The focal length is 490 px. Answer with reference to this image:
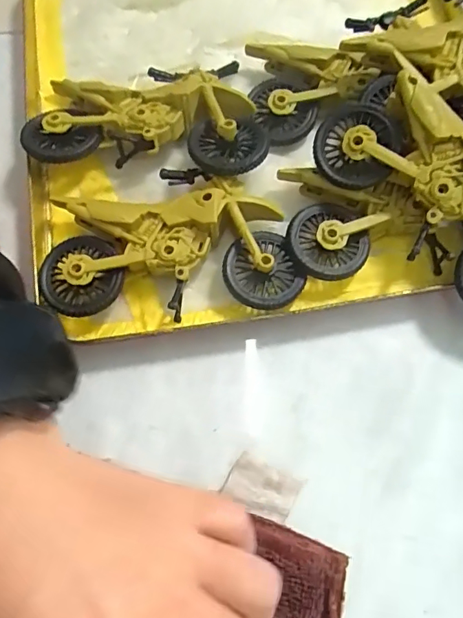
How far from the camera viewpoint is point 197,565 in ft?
0.531

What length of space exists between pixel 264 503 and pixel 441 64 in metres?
0.219

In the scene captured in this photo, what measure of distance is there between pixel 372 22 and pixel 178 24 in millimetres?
108

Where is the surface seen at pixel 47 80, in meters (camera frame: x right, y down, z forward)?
(-0.099, -0.123, 0.266)

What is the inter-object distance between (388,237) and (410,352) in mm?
56

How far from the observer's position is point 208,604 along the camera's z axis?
15.7 cm

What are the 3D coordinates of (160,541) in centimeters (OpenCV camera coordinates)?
(-2.3, 7.6, 16.2)

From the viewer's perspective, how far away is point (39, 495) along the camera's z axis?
0.516 ft

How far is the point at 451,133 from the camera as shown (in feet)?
0.695

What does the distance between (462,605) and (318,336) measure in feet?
0.402

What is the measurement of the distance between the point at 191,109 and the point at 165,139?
0.78 inches

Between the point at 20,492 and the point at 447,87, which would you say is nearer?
the point at 20,492

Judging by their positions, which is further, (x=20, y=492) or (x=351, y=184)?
(x=351, y=184)

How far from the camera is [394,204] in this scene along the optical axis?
231 millimetres

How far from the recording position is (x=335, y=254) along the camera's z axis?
22.8 centimetres

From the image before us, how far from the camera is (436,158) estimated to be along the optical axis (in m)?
0.212

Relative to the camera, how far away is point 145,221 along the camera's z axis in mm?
231

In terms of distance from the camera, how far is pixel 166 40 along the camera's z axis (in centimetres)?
27.8

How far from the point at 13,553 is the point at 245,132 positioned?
19.6 cm

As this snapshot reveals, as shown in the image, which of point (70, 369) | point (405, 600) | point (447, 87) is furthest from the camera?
point (447, 87)

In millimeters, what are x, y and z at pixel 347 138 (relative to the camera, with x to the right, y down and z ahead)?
(52, -76, 219)

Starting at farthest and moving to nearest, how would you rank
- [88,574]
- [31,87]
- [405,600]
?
[31,87], [405,600], [88,574]

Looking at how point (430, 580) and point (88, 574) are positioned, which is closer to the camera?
point (88, 574)
